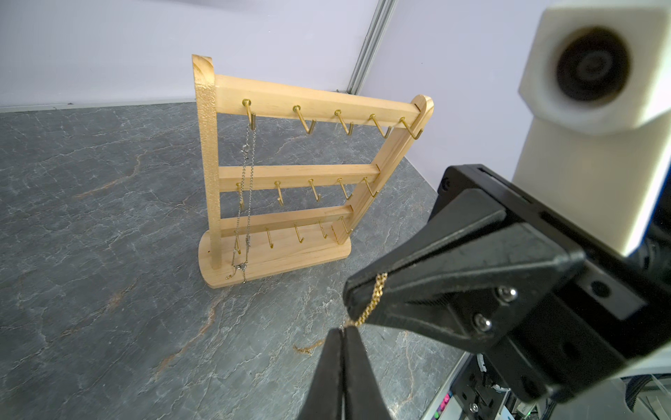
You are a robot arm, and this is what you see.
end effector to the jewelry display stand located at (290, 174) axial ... 7.6 in
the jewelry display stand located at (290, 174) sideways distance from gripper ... Left by 2.1 in
